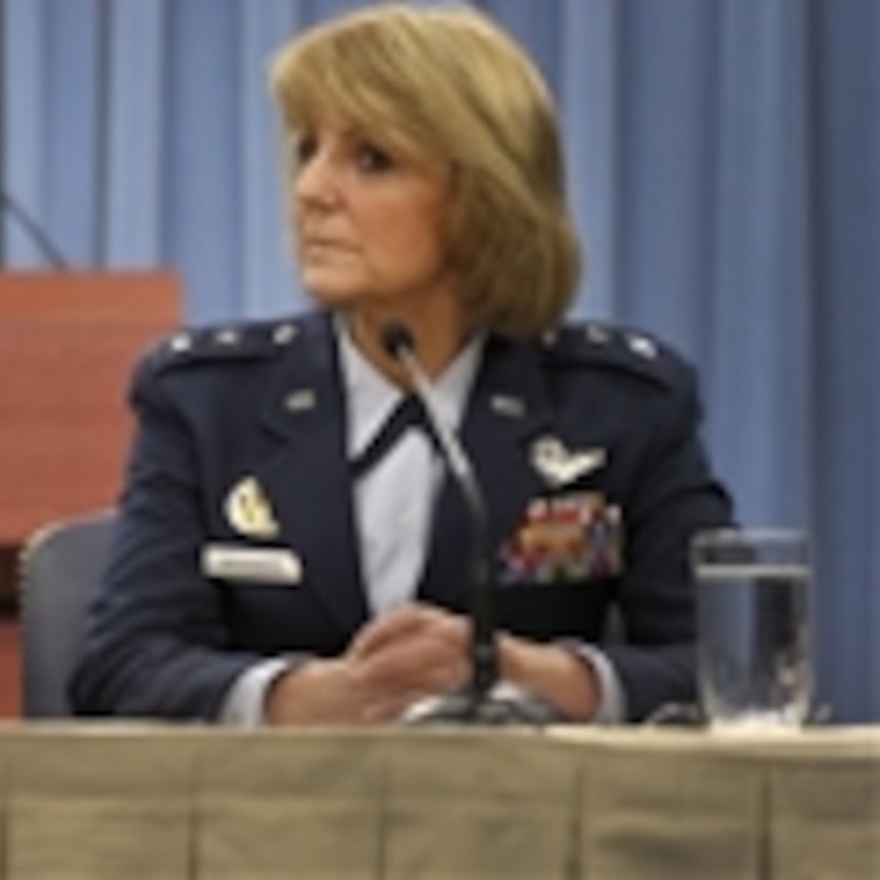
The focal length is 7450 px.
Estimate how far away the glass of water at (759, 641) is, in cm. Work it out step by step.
Edge pixels: (751, 528), (755, 728)
Real span: about 12.3 cm
Span in pixels = sqrt((755 - 751)^2 + (728 - 528)^2) = 200 px
Distance = focal length * real span / span in pixels = 7450 * 12.3 / 200 = 458.2 cm
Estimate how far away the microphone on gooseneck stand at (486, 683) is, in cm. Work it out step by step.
Edge pixels: (397, 322), (418, 723)
Real span: about 26.3 cm
Span in pixels = sqrt((418 - 397)^2 + (723 - 322)^2) = 402 px
Distance = focal length * real span / span in pixels = 7450 * 26.3 / 402 = 487.4 cm
